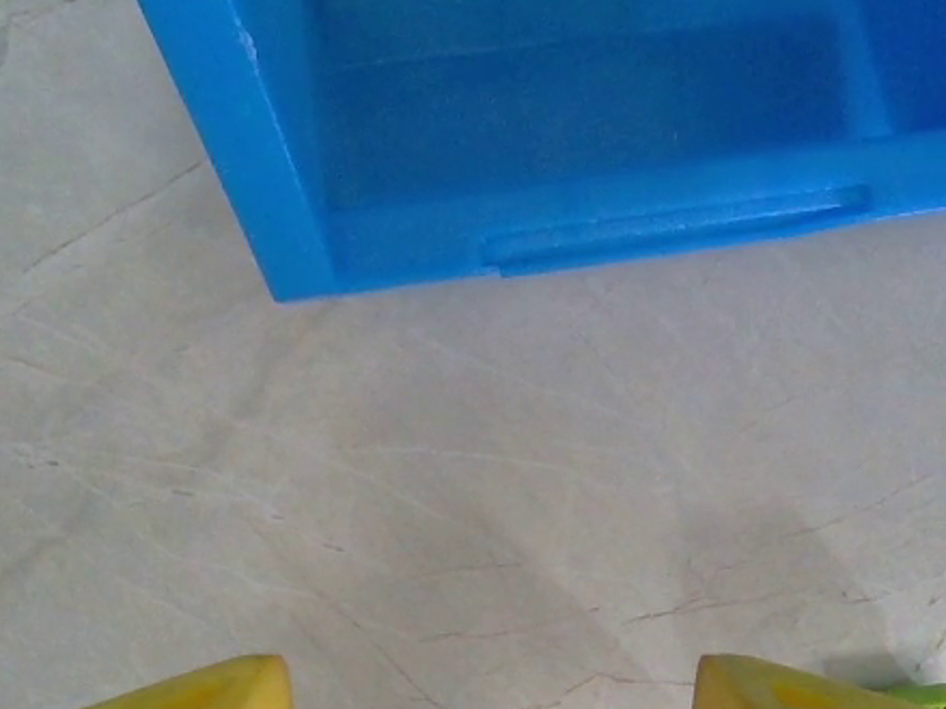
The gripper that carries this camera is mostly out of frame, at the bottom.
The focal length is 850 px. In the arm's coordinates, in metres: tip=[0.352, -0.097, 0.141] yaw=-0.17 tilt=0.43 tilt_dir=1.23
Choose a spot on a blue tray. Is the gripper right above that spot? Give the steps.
Blue tray: at (451, 67)
Where the gripper would land: (449, 508)
Offset right in the image ≈ 0.001 m
Offset up in the image ≈ 0.108 m
Image right, in the arm's axes = (cos(yaw), sin(yaw)) = (cos(-0.17), sin(-0.17)) = (0.986, -0.169)
Image up, in the arm's axes = (-sin(yaw), cos(yaw)) = (0.169, 0.986)
Move = offset right × image right + offset up × image up = 0.001 × (0.986, -0.169) + 0.108 × (0.169, 0.986) = (0.019, 0.106) m
New position = tip + move = (0.352, -0.097) + (0.019, 0.106) = (0.371, 0.009) m
Distance to move = √(0.019² + 0.106²) = 0.108 m
Lined up (within 0.02 m)? 0.108 ≥ 0.02, so no
